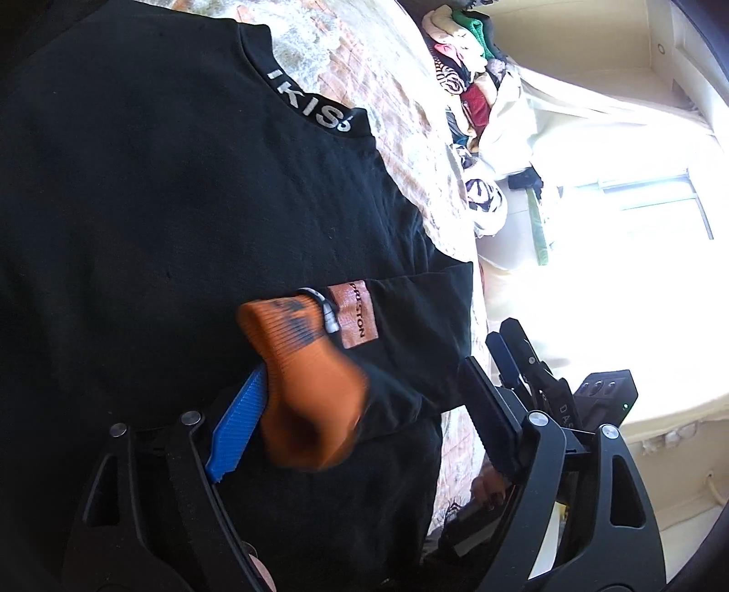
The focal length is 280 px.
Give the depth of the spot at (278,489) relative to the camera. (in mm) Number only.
112

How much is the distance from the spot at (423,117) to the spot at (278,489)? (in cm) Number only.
61.1

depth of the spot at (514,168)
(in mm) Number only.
1578

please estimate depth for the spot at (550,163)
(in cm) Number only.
148.0

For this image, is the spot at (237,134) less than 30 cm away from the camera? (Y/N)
Y

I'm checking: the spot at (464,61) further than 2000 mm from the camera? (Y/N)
N

